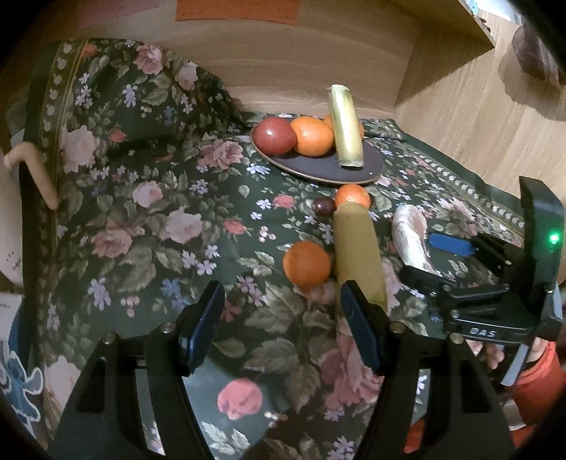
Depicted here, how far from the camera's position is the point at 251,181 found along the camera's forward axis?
0.237m

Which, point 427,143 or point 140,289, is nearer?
point 140,289

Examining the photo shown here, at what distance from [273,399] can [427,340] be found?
9.0 centimetres

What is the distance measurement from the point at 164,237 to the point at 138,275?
0.042 m

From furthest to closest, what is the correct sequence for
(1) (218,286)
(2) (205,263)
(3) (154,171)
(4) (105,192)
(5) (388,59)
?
(5) (388,59), (3) (154,171), (4) (105,192), (2) (205,263), (1) (218,286)

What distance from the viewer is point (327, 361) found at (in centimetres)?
11.6

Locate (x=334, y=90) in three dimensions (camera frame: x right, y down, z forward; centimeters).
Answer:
(6.6, -17.8, 23.5)

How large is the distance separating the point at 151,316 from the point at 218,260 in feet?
0.215

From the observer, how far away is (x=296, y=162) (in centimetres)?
27.0

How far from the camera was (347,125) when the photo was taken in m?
0.247

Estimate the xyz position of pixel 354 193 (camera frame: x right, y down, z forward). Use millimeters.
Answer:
(69, -34, 199)

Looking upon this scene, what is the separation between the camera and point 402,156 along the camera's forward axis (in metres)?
0.369

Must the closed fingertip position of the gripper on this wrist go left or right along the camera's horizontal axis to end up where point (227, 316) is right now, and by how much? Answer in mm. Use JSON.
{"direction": "left", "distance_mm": 34}

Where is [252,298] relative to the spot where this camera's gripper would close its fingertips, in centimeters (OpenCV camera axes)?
(-2.0, 1.2, 0.8)

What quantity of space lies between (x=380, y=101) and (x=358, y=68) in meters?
0.117

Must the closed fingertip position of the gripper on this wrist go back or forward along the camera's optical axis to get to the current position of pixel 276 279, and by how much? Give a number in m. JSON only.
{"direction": "forward", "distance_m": 0.025}

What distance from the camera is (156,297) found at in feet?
0.401

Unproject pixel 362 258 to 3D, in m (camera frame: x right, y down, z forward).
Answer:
(0.056, 0.021, 0.144)

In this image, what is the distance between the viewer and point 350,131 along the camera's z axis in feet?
0.812

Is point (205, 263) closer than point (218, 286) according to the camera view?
No

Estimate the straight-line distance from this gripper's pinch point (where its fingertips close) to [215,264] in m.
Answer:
0.055

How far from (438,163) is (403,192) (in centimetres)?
23.4

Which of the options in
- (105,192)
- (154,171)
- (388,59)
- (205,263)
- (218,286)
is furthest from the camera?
(388,59)

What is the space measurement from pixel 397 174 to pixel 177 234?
324 mm

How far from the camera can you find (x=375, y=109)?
456 millimetres

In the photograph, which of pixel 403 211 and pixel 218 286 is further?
pixel 403 211

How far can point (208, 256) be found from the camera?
0.159 m
